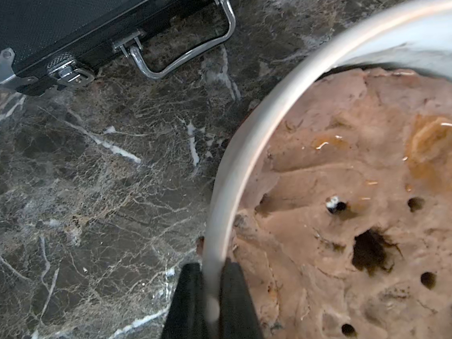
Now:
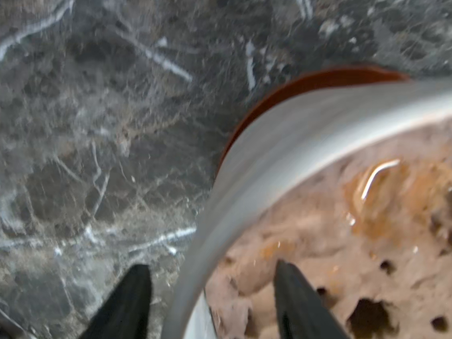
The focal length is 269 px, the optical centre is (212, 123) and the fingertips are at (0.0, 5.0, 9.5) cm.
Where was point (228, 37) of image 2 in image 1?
[171, 120]
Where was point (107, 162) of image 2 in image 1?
[56, 254]
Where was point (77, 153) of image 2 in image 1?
[23, 249]
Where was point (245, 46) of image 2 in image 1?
[187, 126]
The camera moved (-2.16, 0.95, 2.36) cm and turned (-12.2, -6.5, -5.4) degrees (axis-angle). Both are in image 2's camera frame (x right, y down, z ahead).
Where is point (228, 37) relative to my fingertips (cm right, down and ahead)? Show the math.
Match in image 1: (171, 120)
Lens distortion: small
Without the rotation = (171, 120) rotated by (12.2, 6.5, 5.4) degrees = (204, 60)
Disparity in x = 204 - 228 = -24 px
Pixels from centre = 204 - 212 = -8 px
Depth = (focal length × move right - pixels from centre × move ahead) / disparity = (269 × (-2.16) - (-8) × 2.36) / (-24) = (-581.04 - (-18.88)) / (-24) = -562.16 / (-24) = 23.4 cm
Right of the camera ≈ 1.5 cm
Down from the camera ≈ -7.0 cm
From the fingertips = (right, down, depth) - fingertips = (1.5, -7.0, 23.4) - (0.0, 5.0, 9.5) = (1.5, -12.0, 13.9) cm
Would the fingertips close on that exact spot? no
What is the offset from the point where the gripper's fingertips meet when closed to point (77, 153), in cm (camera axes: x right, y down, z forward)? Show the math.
Match in image 1: (23, 249)
Lens distortion: small, but non-square pixels can throw off triangulation
Depth by eye ≈ 26.7 cm
Right of the camera ≈ -13.4 cm
Down from the camera ≈ 2.8 cm
From the fingertips = (right, down, depth) - fingertips = (-13.4, 2.8, 26.7) - (0.0, 5.0, 9.5) = (-13.4, -2.2, 17.2) cm
Would the fingertips close on that exact spot? no
